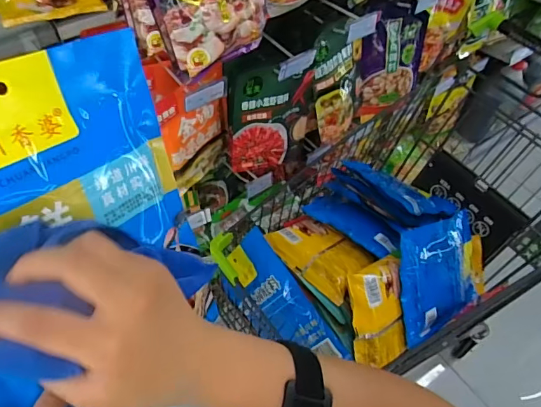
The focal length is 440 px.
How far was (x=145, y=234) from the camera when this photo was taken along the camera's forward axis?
0.335 metres

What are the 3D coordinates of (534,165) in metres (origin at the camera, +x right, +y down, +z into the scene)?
(0.510, -0.075, 0.885)

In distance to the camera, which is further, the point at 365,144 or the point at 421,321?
the point at 365,144

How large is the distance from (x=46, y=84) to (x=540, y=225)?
92.7 centimetres

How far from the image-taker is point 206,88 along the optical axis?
75.5cm

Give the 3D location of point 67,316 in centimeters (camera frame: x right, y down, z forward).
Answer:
(-10.6, 5.8, 22.7)

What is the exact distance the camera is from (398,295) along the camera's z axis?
2.317 ft

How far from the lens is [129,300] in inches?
9.44

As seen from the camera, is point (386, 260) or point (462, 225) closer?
point (386, 260)

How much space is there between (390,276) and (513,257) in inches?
15.95

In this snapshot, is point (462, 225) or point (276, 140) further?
point (276, 140)

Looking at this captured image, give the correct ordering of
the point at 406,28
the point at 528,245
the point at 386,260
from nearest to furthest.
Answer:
the point at 386,260 < the point at 528,245 < the point at 406,28

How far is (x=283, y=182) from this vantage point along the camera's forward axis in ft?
4.540

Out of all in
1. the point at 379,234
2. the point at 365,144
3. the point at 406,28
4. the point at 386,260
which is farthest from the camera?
the point at 365,144

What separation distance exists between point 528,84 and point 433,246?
120.2 centimetres

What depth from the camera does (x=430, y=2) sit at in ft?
3.195

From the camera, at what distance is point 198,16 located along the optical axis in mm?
612

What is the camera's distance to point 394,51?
1.106m

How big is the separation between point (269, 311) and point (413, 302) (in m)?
0.231

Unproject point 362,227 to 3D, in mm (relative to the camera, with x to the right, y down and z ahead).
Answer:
(167, 44, 827)

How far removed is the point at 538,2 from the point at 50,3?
127.4cm

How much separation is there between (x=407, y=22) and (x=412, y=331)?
732mm

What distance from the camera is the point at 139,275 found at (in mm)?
253
